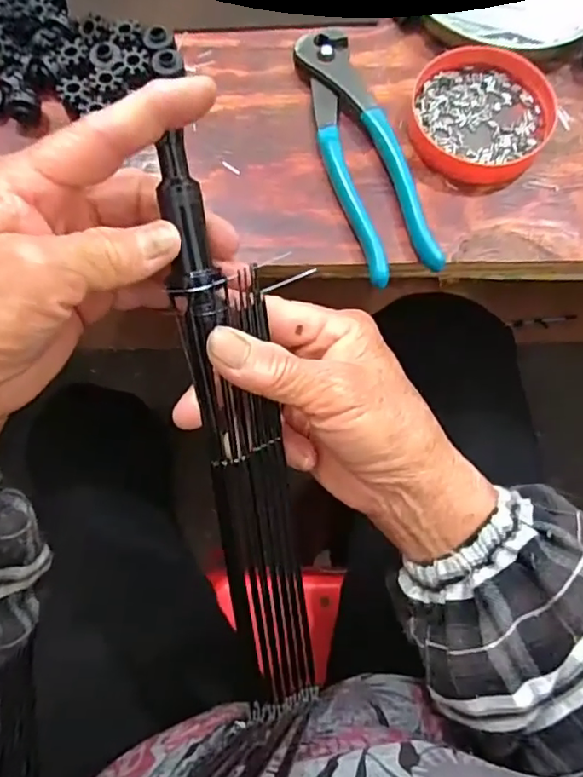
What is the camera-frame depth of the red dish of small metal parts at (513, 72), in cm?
33.2
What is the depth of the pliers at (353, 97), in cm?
32.4
